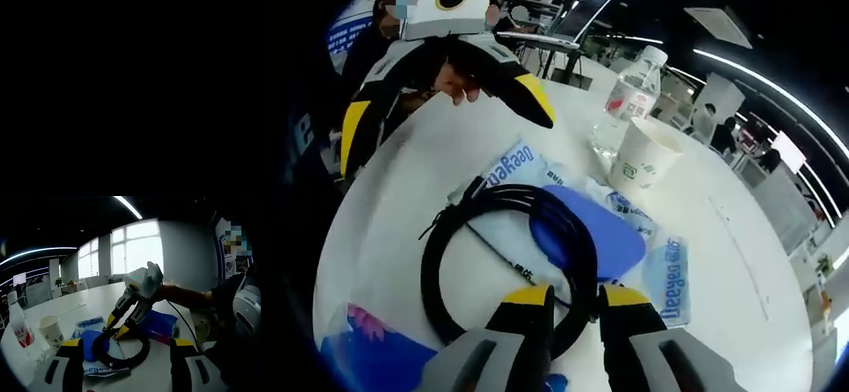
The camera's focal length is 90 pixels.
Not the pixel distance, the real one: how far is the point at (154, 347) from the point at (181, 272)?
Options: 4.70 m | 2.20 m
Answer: 2.20 m
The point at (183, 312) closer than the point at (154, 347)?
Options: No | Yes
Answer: No
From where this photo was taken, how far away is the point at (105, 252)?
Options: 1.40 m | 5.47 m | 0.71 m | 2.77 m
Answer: 2.77 m
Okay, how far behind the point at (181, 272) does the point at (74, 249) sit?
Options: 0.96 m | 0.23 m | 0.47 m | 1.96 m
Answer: 1.96 m
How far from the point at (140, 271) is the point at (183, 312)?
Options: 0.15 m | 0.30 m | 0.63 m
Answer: 0.30 m
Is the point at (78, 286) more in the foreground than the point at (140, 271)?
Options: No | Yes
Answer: No
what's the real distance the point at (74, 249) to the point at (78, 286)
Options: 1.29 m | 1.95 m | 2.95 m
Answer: 2.95 m
